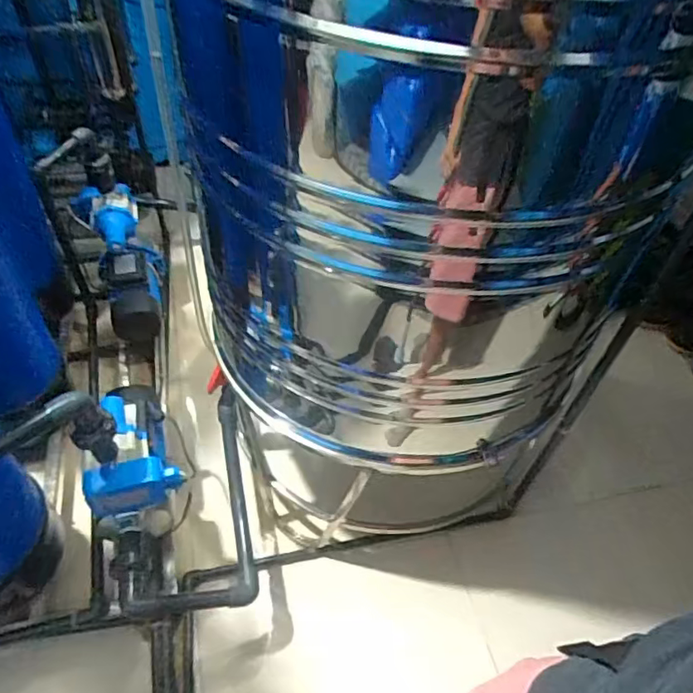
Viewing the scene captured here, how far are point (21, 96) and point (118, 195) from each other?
1.218 feet

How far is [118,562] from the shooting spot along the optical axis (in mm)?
1033

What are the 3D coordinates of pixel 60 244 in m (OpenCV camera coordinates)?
(-0.816, -0.293, 1.615)

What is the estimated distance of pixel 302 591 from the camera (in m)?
1.22

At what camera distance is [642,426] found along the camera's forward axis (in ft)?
5.55

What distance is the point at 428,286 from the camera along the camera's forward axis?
2.283ft

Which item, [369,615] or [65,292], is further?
[65,292]

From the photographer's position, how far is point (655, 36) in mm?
577

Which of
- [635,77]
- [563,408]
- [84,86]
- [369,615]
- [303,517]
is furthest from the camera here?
[84,86]

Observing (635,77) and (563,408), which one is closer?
(635,77)

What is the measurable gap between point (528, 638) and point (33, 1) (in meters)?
1.97

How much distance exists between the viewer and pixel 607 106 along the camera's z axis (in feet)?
2.10

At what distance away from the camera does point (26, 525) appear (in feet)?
3.41

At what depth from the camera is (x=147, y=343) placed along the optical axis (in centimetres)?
159.5

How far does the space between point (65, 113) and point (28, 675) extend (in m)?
1.42

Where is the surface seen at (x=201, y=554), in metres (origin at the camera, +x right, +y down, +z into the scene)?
(-0.326, 0.467, 1.265)

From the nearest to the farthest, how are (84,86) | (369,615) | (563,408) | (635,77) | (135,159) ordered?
(635,77) → (563,408) → (369,615) → (84,86) → (135,159)

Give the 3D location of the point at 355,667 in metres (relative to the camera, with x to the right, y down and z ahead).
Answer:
(0.017, 0.639, 1.124)

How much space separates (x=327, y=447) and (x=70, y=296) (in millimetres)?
1046

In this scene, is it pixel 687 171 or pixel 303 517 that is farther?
pixel 303 517

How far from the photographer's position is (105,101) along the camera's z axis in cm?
164.3

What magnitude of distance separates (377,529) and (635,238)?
0.78 meters

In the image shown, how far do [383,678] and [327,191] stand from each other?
3.149 ft
